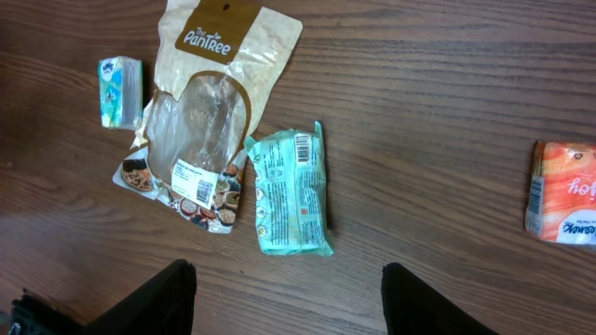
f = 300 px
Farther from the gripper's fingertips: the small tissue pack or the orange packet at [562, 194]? small tissue pack
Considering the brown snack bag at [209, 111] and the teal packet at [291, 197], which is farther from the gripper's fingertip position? brown snack bag
